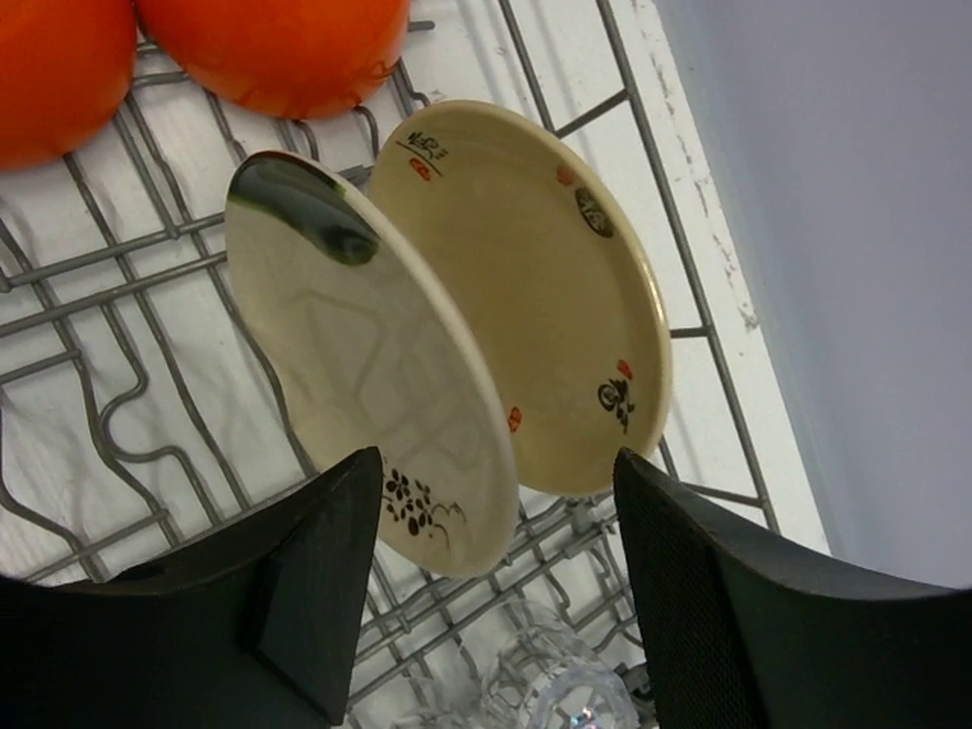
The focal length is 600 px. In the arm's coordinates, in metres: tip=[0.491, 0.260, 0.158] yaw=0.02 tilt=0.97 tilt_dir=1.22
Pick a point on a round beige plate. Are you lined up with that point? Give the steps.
Round beige plate: pixel (366, 340)
Going straight down, the gripper lands at: (481, 443)
Offset right in the image ≈ -0.014 m
Offset up in the image ≈ 0.028 m
Image right, in the arm's axes = (cos(yaw), sin(yaw)) = (cos(0.02), sin(0.02)) = (1.000, 0.020)
Image up, in the arm's axes = (-sin(yaw), cos(yaw)) = (-0.020, 1.000)
Move = offset right × image right + offset up × image up = -0.014 × (1.000, 0.020) + 0.028 × (-0.020, 1.000) = (-0.015, 0.028) m
Goal = tip + move = (0.491, 0.260) + (-0.015, 0.028) = (0.476, 0.288) m
Length of the move = √((-0.015)² + 0.028²) = 0.032 m
Lined up (within 0.02 m)? 0.032 ≥ 0.02, so no
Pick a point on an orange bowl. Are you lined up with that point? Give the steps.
Orange bowl: pixel (295, 59)
Going straight down, the gripper lands at: (481, 443)
Offset right in the image ≈ -0.032 m
Offset up in the image ≈ 0.134 m
Image right, in the arm's axes = (cos(yaw), sin(yaw)) = (cos(0.02), sin(0.02)) = (1.000, 0.020)
Image up, in the arm's axes = (-sin(yaw), cos(yaw)) = (-0.020, 1.000)
Move = offset right × image right + offset up × image up = -0.032 × (1.000, 0.020) + 0.134 × (-0.020, 1.000) = (-0.035, 0.133) m
Goal = tip + move = (0.491, 0.260) + (-0.035, 0.133) = (0.456, 0.393) m
Length of the move = √((-0.035)² + 0.133²) = 0.138 m
Lined up (within 0.02 m)? 0.138 ≥ 0.02, so no
